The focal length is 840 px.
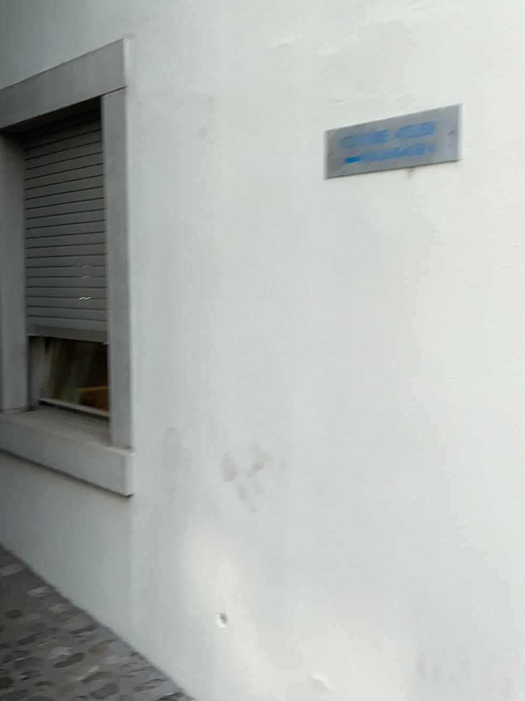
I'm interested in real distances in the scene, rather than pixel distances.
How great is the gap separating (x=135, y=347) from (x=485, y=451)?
134 cm

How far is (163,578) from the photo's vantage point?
265cm

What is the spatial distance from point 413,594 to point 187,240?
1185 mm

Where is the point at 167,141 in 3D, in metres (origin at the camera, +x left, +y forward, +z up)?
(0.28, 2.50, 0.61)

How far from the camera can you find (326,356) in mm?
2001

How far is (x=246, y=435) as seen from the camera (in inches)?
89.4

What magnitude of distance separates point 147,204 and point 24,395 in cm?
140

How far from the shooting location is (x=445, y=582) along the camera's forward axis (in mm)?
1741

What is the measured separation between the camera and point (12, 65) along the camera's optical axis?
332 cm

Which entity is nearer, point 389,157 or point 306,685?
point 389,157

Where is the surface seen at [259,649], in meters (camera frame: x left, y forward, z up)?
(0.01, 2.28, -0.81)

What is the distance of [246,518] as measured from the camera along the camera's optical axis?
7.53ft

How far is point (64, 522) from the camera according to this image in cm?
319

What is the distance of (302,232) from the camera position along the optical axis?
6.71ft

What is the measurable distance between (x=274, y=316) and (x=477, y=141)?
2.40 ft

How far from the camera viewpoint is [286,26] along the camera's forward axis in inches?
80.6

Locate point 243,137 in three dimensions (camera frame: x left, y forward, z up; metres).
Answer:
(0.05, 2.22, 0.56)

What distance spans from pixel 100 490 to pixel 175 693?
2.39 feet

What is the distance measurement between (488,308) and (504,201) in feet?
0.68
